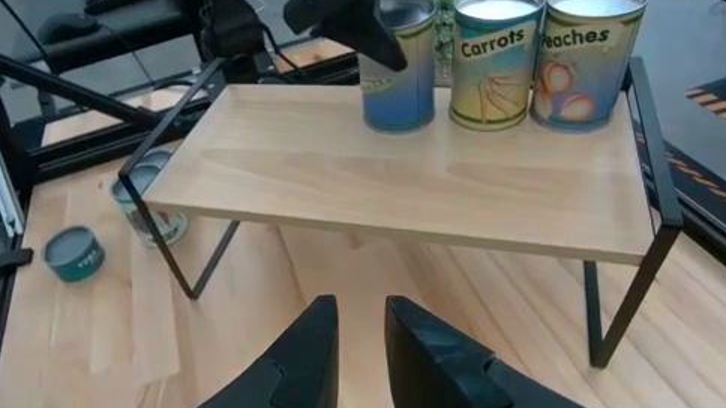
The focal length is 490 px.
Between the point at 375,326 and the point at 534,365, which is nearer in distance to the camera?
the point at 534,365

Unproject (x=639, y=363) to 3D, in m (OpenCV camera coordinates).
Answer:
(0.232, 0.135, 0.421)

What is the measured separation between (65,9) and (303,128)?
875 millimetres

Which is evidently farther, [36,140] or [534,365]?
[36,140]

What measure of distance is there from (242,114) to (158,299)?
0.735 ft

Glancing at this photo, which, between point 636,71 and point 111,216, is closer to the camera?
point 636,71

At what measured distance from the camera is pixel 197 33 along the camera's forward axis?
999mm

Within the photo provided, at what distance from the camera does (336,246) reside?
553mm

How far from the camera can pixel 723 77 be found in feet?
7.147

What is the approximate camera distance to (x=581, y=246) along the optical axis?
335 millimetres

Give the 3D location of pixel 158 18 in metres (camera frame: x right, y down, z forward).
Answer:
(-0.410, -0.370, 0.955)

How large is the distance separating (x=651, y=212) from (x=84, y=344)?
0.534m

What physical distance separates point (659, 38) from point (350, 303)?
258.3cm

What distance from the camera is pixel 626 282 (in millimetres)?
483

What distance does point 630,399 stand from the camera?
40.0 cm

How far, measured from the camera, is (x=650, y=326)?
0.446m

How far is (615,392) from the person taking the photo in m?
0.406

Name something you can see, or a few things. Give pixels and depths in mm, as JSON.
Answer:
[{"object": "shelf board", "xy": [414, 182], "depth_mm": 398}]
